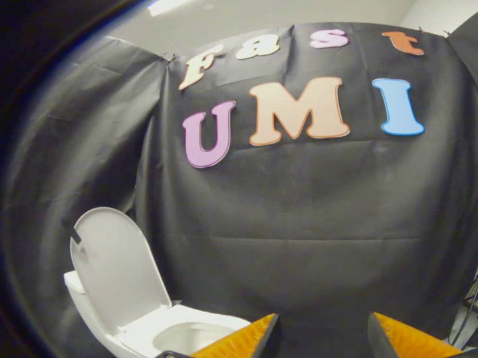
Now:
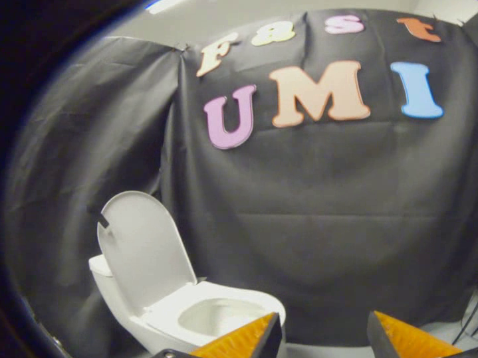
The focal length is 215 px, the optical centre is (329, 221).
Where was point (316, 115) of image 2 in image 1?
[294, 134]
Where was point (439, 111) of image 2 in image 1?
[420, 128]
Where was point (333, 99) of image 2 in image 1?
[312, 117]
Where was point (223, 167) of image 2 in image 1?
[199, 187]
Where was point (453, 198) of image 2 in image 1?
[434, 218]
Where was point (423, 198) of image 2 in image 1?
[403, 218]
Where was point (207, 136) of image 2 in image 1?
[184, 154]
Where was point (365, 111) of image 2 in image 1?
[344, 130]
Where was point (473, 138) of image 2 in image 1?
[454, 155]
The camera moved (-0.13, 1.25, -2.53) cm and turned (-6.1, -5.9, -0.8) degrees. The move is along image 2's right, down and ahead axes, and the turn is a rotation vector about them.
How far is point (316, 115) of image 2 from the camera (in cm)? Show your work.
Same point in image 1: (294, 134)
Lens distortion: too large to triangulate
Estimated depth ≈ 65.8 cm
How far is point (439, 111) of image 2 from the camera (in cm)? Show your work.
Same point in image 1: (420, 128)
Lens distortion: too large to triangulate
Estimated depth ≈ 58.5 cm
